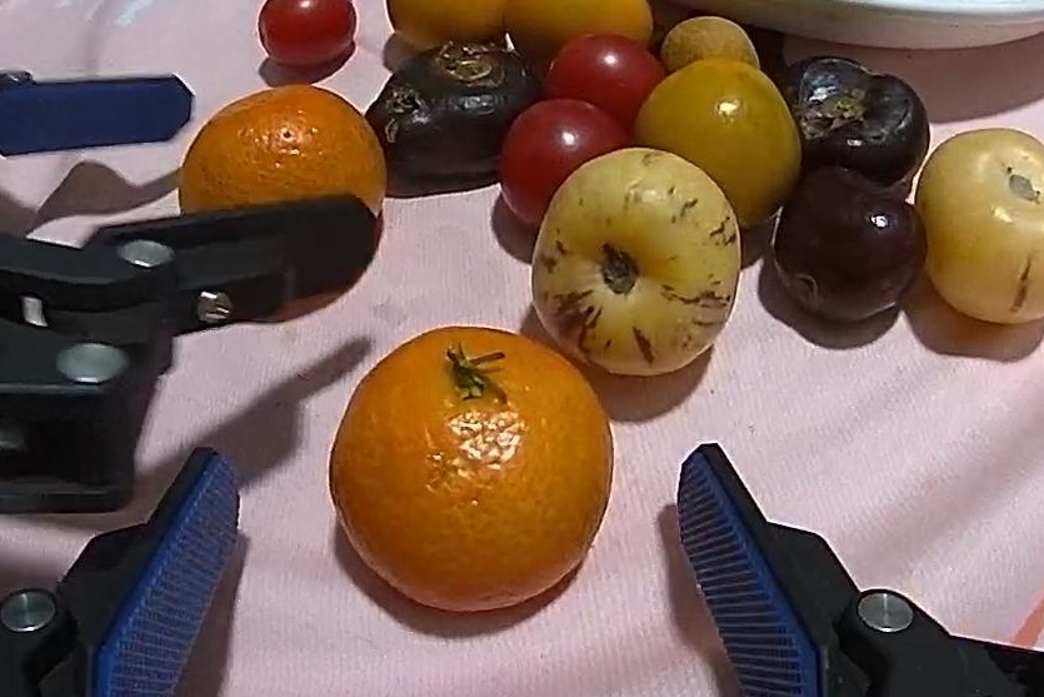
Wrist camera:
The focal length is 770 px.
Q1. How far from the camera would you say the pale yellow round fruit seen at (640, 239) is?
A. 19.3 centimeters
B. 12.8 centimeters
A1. B

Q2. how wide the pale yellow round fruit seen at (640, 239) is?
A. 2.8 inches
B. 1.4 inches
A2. B

